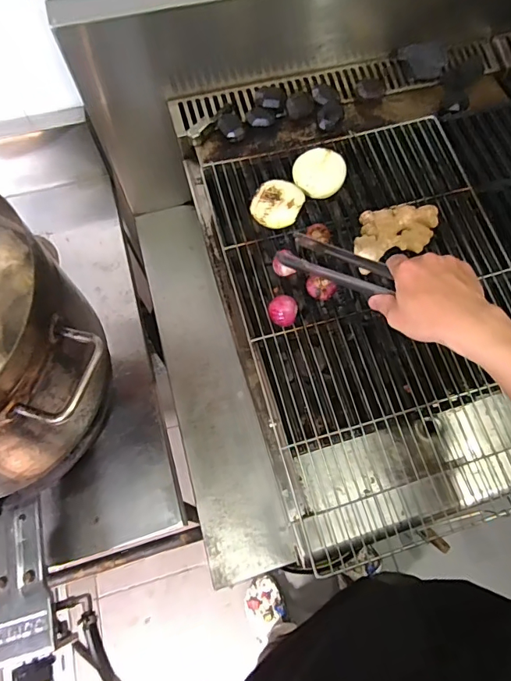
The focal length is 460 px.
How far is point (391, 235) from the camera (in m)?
0.648
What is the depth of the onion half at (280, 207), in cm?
66.5
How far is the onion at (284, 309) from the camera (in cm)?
61.1
